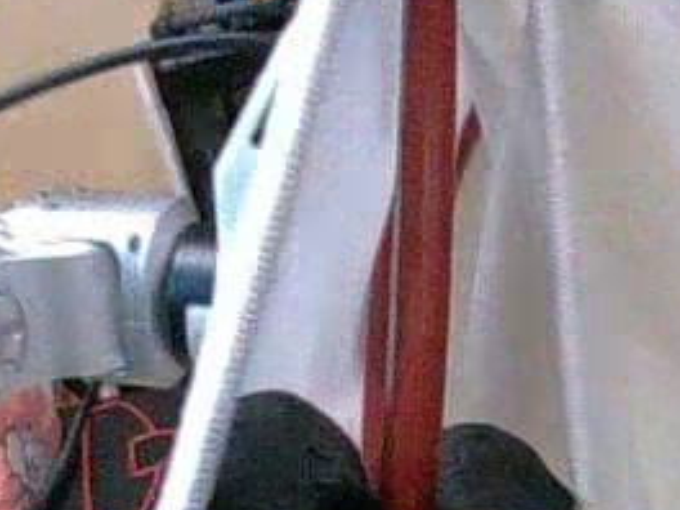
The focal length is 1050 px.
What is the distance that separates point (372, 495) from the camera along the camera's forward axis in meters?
0.079

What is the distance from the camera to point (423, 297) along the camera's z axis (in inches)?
3.22

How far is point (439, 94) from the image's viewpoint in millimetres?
91

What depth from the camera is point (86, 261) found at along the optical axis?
0.317m

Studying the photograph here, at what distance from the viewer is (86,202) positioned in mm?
339

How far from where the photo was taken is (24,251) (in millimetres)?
314

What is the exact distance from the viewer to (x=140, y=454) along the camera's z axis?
101.9 centimetres

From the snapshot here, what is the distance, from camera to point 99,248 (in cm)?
32.0

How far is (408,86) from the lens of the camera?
92 millimetres
